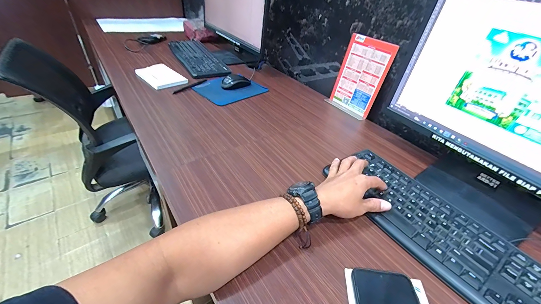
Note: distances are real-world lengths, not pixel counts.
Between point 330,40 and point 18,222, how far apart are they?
1.698m

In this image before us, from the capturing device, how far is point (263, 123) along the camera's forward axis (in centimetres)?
63.1

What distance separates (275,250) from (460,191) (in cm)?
40.4

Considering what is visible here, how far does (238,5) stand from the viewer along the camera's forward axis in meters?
0.995

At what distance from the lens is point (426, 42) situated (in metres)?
0.476

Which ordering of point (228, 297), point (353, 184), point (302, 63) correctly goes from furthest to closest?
point (302, 63)
point (353, 184)
point (228, 297)

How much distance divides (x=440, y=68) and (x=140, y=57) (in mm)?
1166

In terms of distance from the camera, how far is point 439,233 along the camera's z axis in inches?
14.89

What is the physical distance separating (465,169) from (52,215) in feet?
5.745

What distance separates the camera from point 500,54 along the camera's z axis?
389 millimetres

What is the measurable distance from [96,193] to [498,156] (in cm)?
165.8

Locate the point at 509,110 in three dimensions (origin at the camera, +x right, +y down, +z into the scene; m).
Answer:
(0.409, -0.071, 0.396)

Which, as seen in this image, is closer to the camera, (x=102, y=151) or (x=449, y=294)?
(x=449, y=294)

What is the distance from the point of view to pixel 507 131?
0.406 m

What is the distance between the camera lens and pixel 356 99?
2.385ft

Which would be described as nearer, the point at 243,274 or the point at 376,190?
the point at 243,274

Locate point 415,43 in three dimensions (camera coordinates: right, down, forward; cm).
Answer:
(30.8, -23.1, 49.1)

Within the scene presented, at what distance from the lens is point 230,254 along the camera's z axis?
0.934 feet

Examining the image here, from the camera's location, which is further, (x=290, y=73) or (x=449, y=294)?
(x=290, y=73)

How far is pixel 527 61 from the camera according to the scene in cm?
36.7

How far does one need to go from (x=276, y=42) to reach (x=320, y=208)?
84.7 cm

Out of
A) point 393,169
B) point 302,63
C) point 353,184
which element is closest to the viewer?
point 353,184

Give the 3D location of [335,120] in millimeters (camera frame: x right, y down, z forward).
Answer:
(199, -96, 713)
